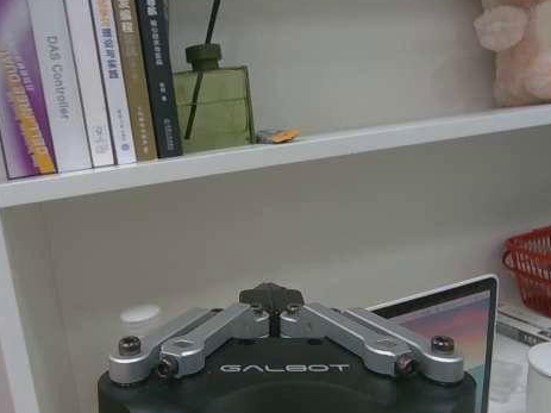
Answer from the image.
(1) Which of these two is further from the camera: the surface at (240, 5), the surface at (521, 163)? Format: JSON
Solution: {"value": "surface at (521, 163)"}
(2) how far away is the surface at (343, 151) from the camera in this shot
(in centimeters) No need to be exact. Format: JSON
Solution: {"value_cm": 45}
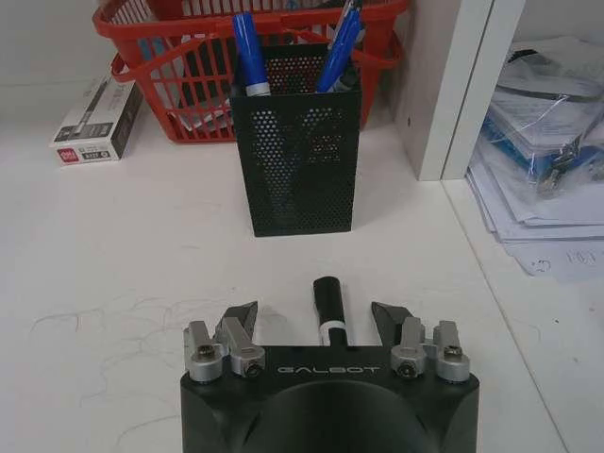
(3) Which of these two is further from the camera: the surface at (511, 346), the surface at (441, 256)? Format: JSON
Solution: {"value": "surface at (441, 256)"}
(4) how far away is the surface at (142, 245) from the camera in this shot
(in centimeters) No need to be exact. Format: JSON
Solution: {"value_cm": 27}
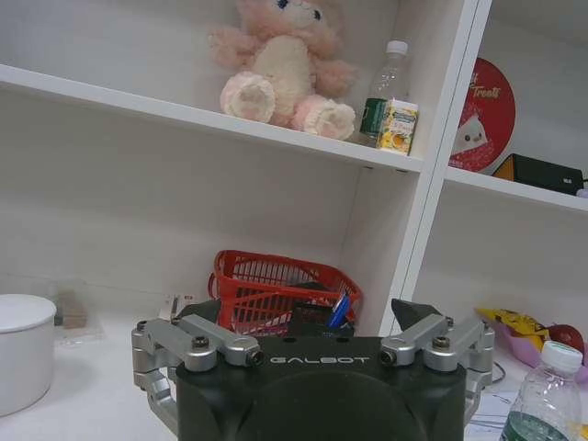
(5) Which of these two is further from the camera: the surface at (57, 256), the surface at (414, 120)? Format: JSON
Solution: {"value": "surface at (57, 256)"}
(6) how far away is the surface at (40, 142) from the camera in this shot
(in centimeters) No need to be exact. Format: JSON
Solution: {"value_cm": 63}
